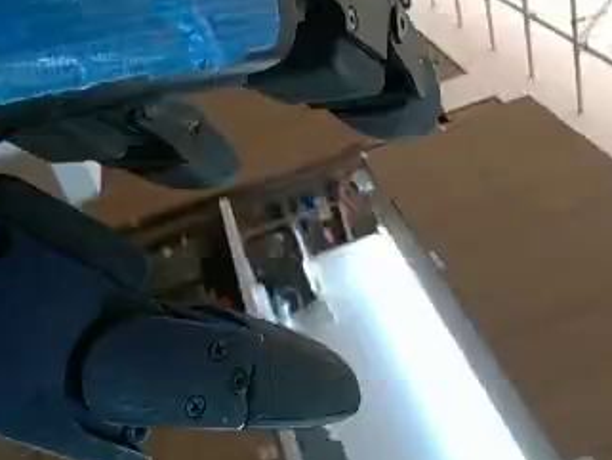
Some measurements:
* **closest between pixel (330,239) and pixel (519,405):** Pixel (519,405).
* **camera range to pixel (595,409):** 7.5 feet.
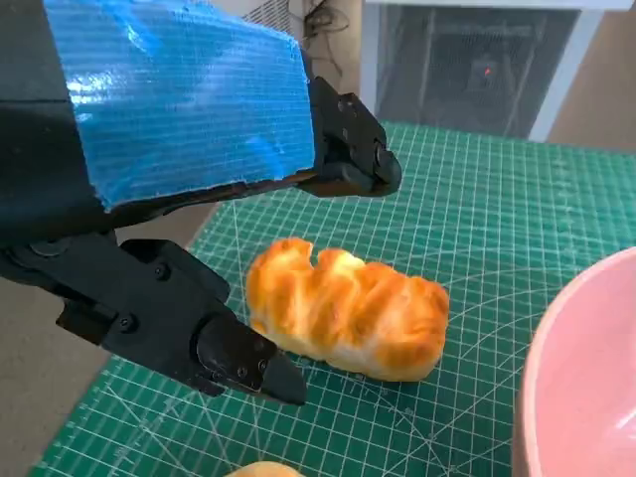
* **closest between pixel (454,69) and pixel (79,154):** Pixel (79,154).
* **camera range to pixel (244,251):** 0.9 feet.
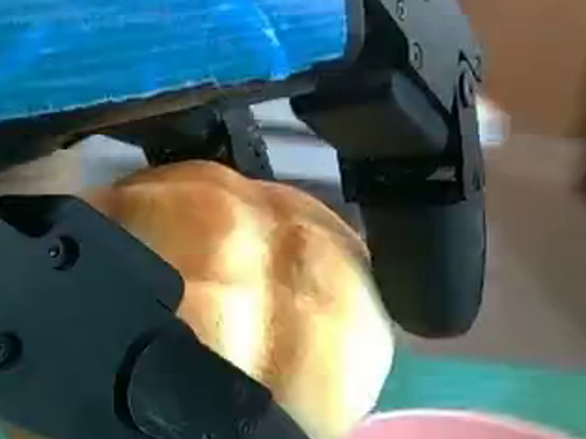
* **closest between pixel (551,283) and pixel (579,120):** Pixel (551,283).
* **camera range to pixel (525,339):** 6.7 feet.
